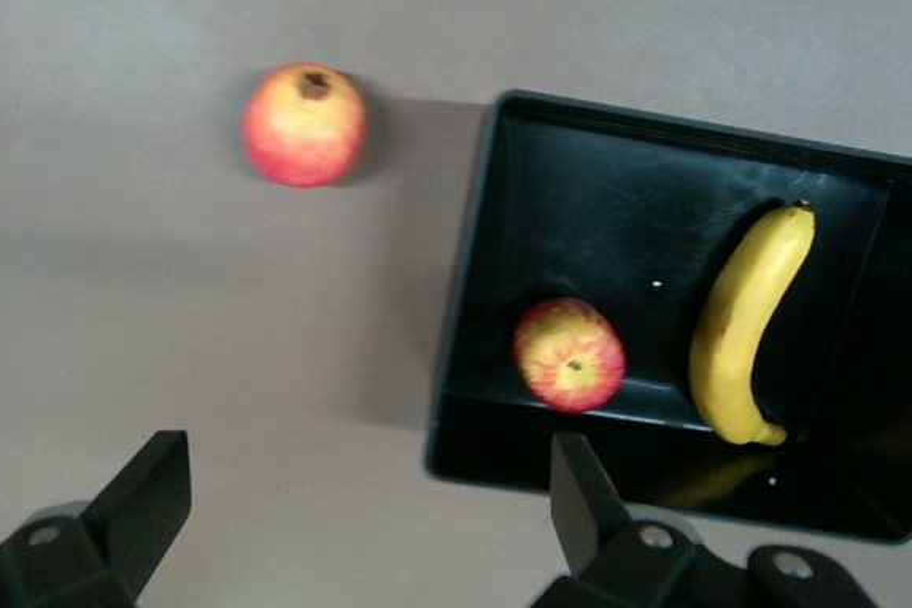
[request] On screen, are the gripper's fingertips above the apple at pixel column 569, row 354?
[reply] no
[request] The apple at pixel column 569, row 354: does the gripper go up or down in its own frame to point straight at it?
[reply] down
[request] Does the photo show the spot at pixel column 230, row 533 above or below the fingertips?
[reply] below
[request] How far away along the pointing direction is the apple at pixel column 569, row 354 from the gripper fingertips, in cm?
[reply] roughly 23.7 cm
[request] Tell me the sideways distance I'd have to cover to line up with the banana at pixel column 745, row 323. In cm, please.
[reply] 24.4 cm to the right
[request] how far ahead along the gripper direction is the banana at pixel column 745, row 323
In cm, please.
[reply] roughly 26.1 cm
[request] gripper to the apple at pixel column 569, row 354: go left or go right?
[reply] right
